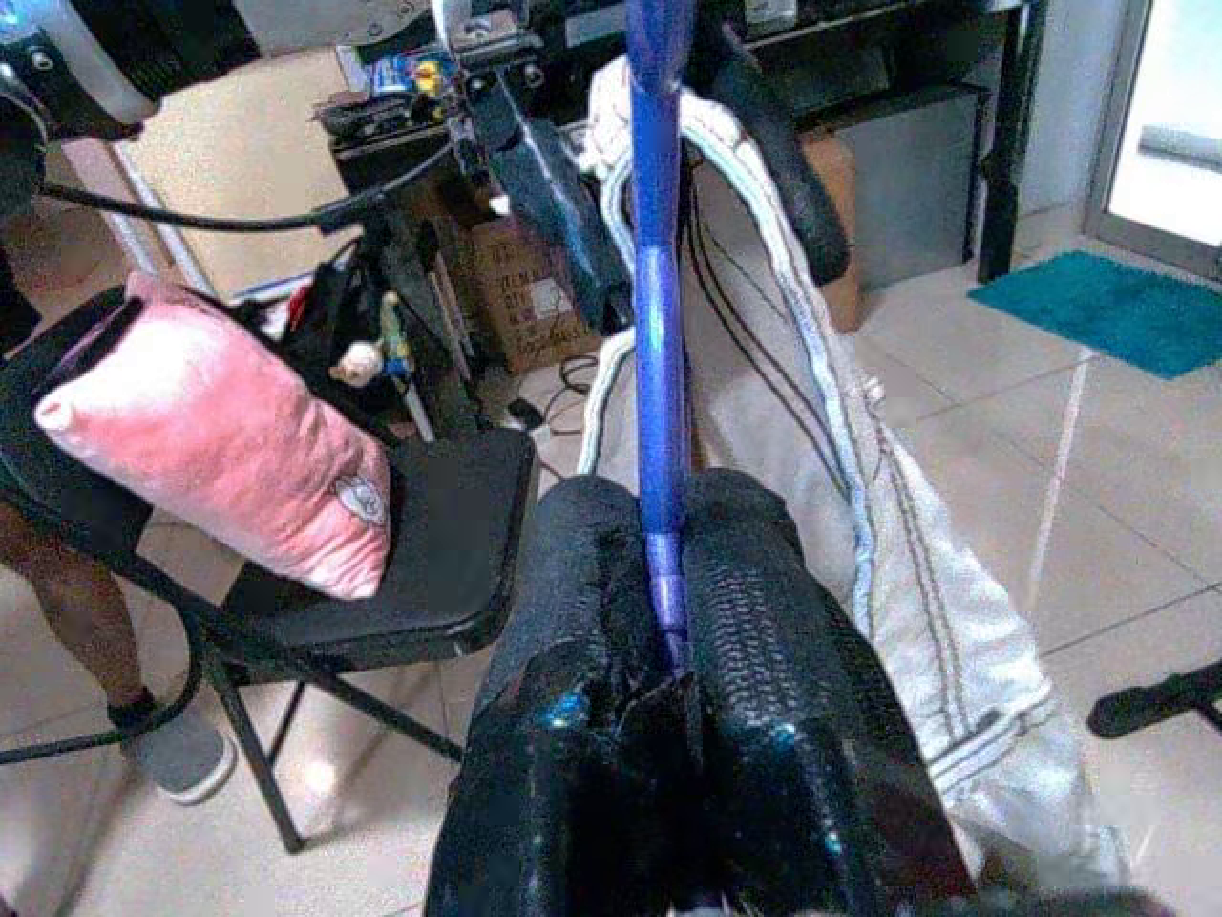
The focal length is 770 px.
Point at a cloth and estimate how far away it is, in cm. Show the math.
Location: (188, 415)
Opposite edges: (104, 356), (388, 545)
Size in pixels = √((388 − 104)² + (545 − 356)²) = 341 px
Actual size ≈ 34.9 cm
Depth = focal length × actual size / size in pixels = 770 × 34.9 / 341 = 78.8 cm
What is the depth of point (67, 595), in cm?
105.3
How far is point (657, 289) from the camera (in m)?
0.082
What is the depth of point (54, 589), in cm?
103.8
